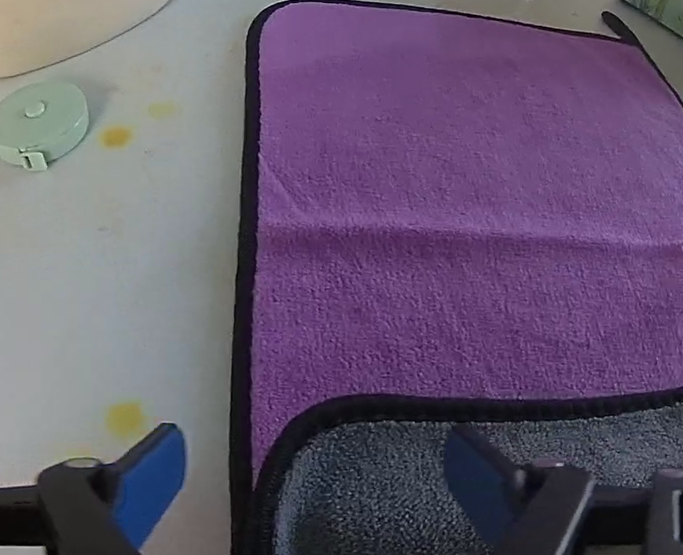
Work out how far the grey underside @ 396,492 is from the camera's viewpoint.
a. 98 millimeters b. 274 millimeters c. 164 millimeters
c. 164 millimeters
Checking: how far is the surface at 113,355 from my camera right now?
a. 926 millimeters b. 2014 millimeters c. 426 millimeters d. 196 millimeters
d. 196 millimeters
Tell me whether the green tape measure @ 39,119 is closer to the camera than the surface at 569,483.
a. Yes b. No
b. No
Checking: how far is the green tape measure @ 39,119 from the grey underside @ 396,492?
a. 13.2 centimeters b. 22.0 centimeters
b. 22.0 centimeters
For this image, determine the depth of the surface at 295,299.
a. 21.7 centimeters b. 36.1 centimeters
a. 21.7 centimeters
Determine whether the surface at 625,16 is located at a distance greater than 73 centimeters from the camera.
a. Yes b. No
b. No
